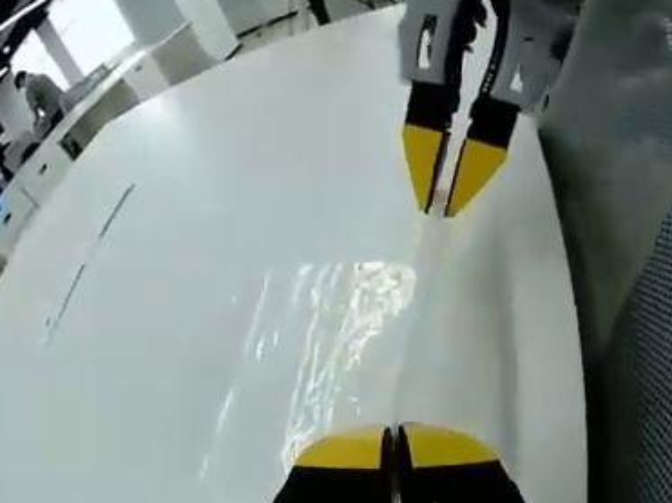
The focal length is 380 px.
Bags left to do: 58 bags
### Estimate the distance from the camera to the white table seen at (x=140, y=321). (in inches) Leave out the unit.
13.3

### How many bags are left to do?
There are 58 bags left to do.

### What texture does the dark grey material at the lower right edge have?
It has a fine, mesh-like texture.

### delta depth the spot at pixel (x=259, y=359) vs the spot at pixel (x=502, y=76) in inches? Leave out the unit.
4.1

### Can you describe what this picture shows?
Two grippers with yellow tips are at a white table with a clear, shiny, crinkled plastic item on it, and a person is visible in the background.

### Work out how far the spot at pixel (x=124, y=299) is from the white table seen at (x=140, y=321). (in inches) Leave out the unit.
2.3

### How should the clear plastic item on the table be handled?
Grip it gently by the edge so the thin plastic doesn't tear.

